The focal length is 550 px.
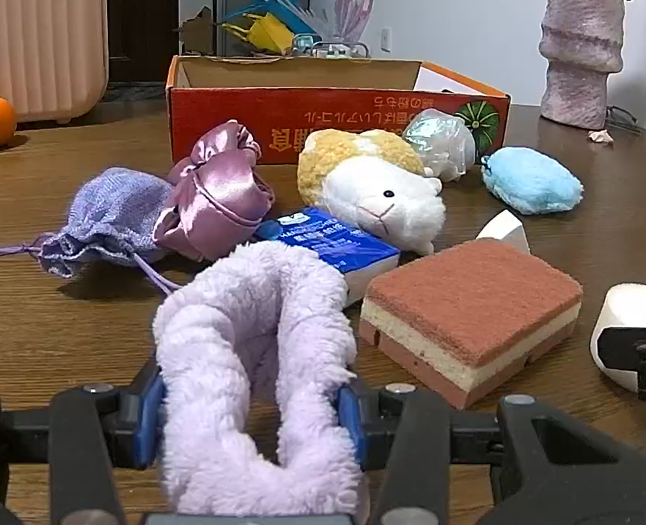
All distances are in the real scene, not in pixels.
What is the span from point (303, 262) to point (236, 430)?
0.201 ft

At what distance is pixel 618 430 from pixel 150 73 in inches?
194.76

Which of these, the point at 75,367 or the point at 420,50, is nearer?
the point at 75,367

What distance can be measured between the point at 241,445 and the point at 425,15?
70.81 inches

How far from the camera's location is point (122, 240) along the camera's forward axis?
0.883 ft

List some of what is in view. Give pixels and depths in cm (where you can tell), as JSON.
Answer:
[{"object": "brown-topped layered sponge", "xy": [471, 320], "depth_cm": 22.5}, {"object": "open red cardboard box", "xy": [328, 115], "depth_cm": 46.6}, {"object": "pink satin scrunchie", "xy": [218, 188], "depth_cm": 28.2}, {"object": "fluffy lilac headband", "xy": [255, 364]}, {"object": "purple drawstring pouch", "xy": [108, 218], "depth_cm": 28.3}, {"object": "blue tissue pack", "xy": [332, 243]}]

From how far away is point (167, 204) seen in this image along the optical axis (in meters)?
0.31

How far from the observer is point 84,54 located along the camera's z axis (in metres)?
0.54

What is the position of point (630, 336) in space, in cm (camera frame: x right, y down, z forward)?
(13.3, 3.3, 20.9)

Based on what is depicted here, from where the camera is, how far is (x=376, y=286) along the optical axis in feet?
0.81

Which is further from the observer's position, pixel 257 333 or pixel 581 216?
pixel 581 216

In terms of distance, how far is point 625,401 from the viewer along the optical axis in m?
0.23

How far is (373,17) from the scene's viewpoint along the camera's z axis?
81.03 inches

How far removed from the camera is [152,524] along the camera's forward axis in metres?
0.06

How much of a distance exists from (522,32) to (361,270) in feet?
3.83

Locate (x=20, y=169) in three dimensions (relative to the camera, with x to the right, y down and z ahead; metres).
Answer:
(-0.276, -0.084, 0.444)

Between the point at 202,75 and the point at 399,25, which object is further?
the point at 399,25

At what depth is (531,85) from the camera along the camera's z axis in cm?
119.0
